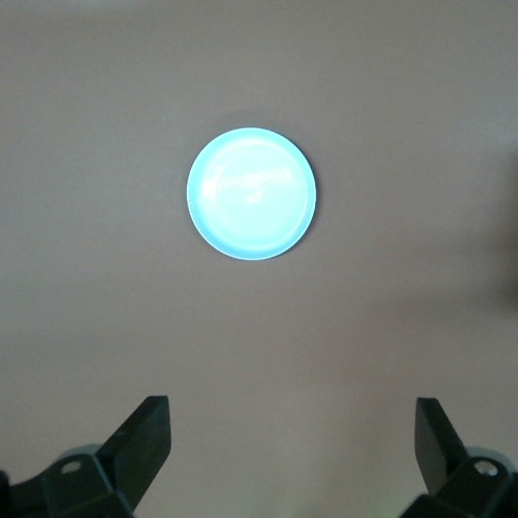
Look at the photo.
The distance from the camera to the blue plate is 60.1 cm.
The breadth of the blue plate is about 18.5 cm.
